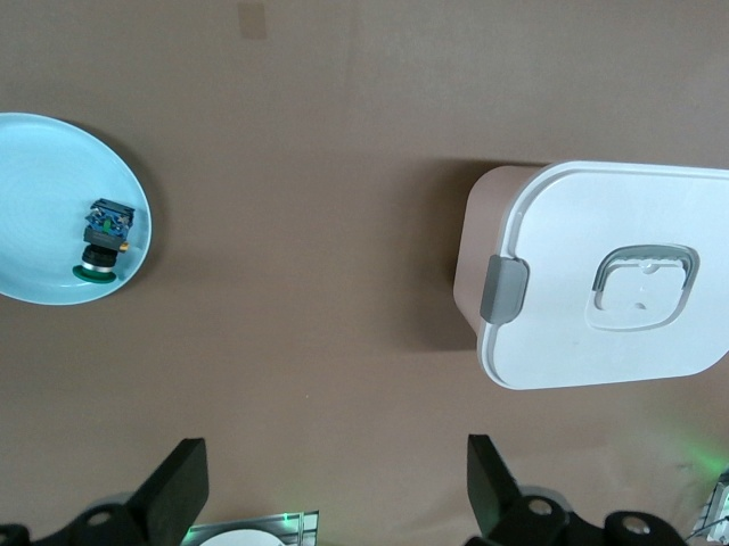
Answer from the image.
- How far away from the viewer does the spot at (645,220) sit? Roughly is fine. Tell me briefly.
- That's 0.40 m.
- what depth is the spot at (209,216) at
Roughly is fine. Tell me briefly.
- 0.46 m.
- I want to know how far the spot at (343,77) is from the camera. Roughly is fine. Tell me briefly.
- Around 0.44 m.
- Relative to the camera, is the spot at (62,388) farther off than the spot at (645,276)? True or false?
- true
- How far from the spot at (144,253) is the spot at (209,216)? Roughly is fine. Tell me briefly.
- Roughly 0.07 m in a straight line.
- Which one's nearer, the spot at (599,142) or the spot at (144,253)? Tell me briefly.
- Pretty sure it's the spot at (144,253).
